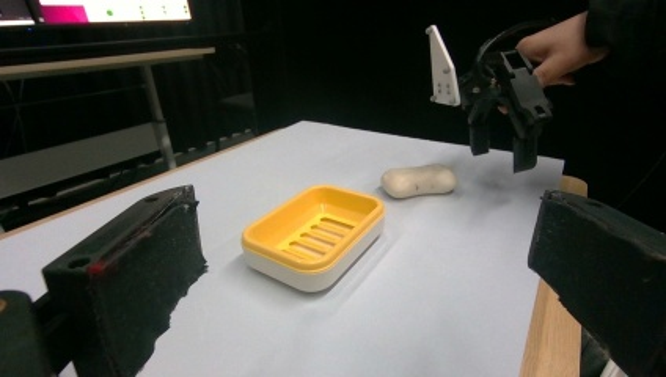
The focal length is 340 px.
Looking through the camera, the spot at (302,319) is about 26cm away.
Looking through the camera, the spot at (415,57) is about 80cm away.
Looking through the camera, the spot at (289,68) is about 114cm away.
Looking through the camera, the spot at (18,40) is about 158cm away.
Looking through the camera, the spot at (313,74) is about 106cm away.
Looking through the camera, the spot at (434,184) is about 43cm away.
